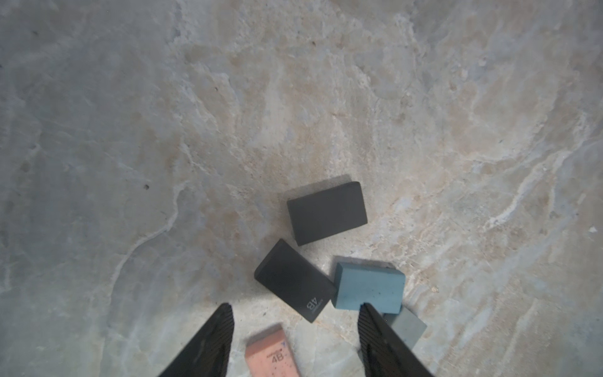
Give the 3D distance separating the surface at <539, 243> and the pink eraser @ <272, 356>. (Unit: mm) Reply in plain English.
Straight-line distance, the surface at <539, 243> to the pink eraser @ <272, 356>: 216 millimetres.
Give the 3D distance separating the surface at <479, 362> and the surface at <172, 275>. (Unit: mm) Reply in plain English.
Straight-line distance, the surface at <479, 362> to the surface at <172, 275>: 232 millimetres.
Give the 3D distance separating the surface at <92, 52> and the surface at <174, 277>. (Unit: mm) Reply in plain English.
Straight-line distance, the surface at <92, 52> to the surface at <174, 277>: 114 millimetres.
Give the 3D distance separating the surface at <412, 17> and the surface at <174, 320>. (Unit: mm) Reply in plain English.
Straight-line distance, the surface at <412, 17> to the surface at <174, 320>: 222 millimetres.
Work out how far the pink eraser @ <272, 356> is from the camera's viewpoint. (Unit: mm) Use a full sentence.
The photo places the pink eraser @ <272, 356> at a depth of 123 millimetres.
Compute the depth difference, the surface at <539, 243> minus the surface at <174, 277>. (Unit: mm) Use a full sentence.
Compared with the surface at <174, 277>, the surface at <539, 243> is farther from the lens by 48 millimetres.
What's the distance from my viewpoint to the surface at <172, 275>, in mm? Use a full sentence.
The photo places the surface at <172, 275> at a depth of 118 millimetres.
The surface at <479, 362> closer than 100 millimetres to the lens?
No.
